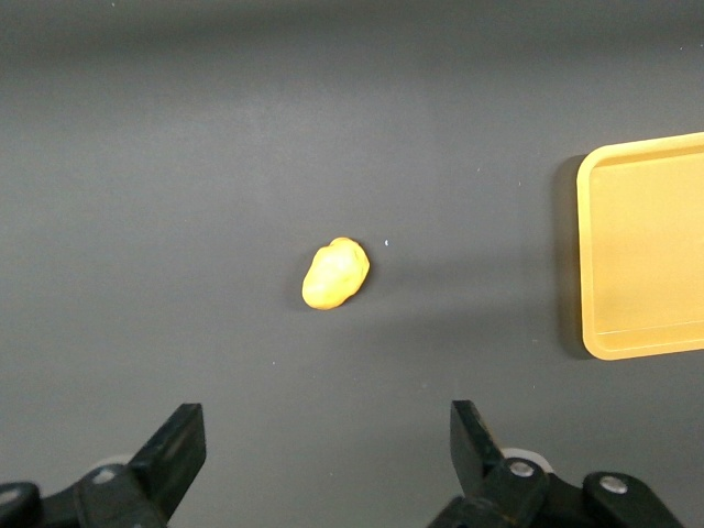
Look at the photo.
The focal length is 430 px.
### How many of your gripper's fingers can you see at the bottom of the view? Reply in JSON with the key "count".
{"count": 2}

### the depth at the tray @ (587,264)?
Estimated at 0.516 m.

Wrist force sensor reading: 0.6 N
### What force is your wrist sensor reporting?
0.6 N

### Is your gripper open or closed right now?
open

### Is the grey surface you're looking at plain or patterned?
plain, with a few tiny specks

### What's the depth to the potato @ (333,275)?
The camera is 0.495 m from the potato @ (333,275).

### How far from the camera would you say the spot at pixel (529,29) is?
Maybe 0.489 m.

